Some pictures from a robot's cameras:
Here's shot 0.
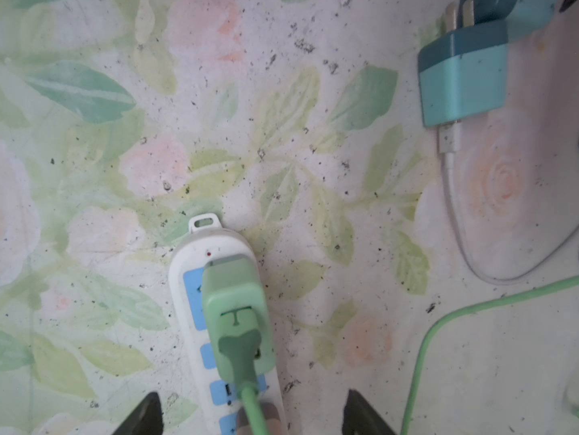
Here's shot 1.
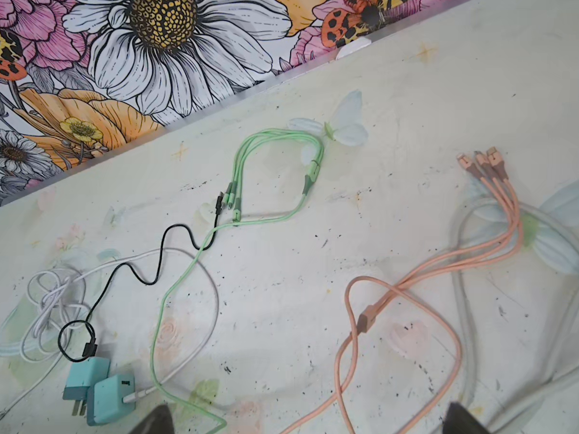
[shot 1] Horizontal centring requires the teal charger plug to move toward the right.
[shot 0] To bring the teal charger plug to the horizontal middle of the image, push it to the left.
